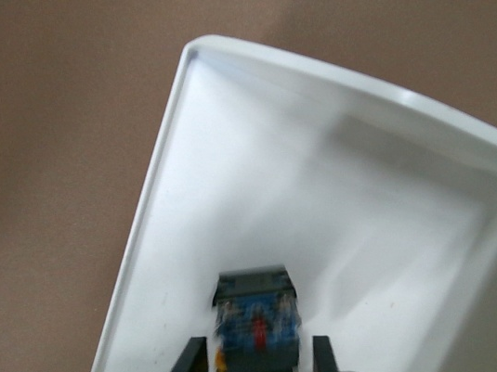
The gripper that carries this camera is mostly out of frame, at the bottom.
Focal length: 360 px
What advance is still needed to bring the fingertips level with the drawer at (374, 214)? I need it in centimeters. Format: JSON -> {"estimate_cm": 5.3}
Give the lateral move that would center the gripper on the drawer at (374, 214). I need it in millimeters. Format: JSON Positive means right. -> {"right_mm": 65}
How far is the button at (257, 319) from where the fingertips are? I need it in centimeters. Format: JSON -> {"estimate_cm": 1.7}
